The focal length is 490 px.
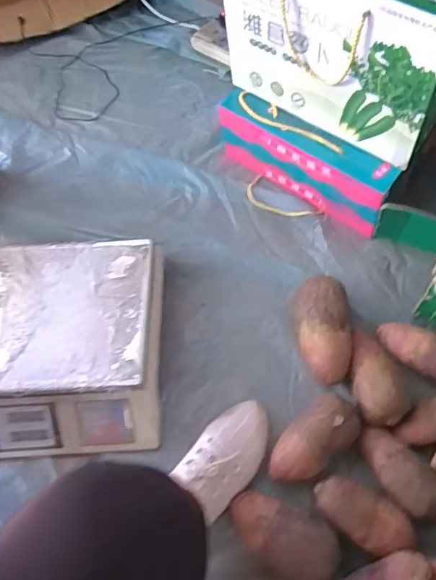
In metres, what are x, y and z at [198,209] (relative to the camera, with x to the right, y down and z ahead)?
(-0.033, -0.157, 0.931)

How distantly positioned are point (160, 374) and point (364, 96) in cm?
53.6

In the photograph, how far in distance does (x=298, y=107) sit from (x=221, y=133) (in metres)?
0.172

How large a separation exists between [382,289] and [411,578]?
414 millimetres

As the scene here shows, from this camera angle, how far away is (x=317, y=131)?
80.6cm

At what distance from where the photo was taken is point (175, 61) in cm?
111.0

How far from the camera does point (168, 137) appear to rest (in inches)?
39.92

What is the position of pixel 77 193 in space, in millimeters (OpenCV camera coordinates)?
(-268, -193, 970)

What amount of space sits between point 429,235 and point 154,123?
2.233ft

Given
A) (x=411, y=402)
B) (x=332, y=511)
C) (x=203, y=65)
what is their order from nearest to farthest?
(x=332, y=511), (x=411, y=402), (x=203, y=65)

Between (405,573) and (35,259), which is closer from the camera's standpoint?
(405,573)

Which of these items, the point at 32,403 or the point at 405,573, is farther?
the point at 32,403

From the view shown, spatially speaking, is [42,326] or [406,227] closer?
[406,227]

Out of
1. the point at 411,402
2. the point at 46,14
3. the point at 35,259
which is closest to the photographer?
the point at 411,402

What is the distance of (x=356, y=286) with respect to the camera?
830mm

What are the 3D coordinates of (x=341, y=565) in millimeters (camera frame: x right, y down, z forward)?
(165, 353, 665)

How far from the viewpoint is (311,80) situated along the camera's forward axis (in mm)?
723

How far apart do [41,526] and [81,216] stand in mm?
669

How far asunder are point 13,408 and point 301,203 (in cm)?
57.1

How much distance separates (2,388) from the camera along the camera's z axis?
731 millimetres

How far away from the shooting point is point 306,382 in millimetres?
762

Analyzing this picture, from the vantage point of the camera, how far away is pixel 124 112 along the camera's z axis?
1.088 metres

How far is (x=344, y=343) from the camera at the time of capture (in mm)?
733
